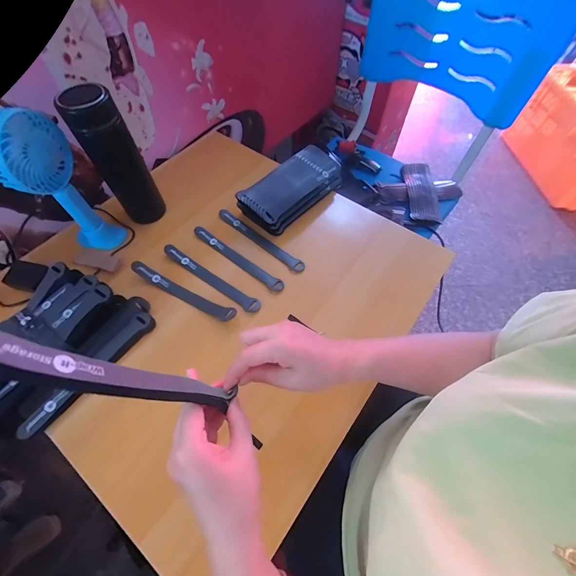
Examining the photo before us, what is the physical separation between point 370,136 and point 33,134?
116.4 cm

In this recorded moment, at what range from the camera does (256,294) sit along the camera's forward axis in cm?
47.5

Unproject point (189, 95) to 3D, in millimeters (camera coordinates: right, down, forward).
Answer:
(-229, -447, 678)

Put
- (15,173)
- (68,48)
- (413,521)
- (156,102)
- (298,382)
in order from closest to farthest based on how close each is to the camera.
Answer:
(413,521)
(298,382)
(15,173)
(68,48)
(156,102)

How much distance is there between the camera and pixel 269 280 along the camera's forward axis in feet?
1.611

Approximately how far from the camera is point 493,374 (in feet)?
0.791

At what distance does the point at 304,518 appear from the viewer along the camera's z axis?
391 mm

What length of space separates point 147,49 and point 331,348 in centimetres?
67.4

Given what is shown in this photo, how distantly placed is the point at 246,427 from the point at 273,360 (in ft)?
0.209

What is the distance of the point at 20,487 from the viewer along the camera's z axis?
2.578 ft

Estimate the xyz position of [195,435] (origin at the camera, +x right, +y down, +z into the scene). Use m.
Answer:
(-0.076, 0.122, 0.240)

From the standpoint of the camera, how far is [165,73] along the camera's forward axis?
24.21 inches

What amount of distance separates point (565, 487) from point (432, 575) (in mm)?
93

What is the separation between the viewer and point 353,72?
119.5cm

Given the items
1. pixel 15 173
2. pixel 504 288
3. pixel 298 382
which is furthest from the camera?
pixel 504 288

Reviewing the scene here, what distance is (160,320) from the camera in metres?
0.468

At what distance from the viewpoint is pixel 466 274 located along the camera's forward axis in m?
1.236

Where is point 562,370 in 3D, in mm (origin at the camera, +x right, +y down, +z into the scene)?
(196, 59, 208)

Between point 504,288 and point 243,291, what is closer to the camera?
point 243,291

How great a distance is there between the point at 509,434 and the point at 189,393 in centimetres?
23.8

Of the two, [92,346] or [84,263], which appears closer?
[92,346]

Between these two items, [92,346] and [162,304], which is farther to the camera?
[162,304]

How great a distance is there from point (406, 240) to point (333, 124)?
1.025 meters
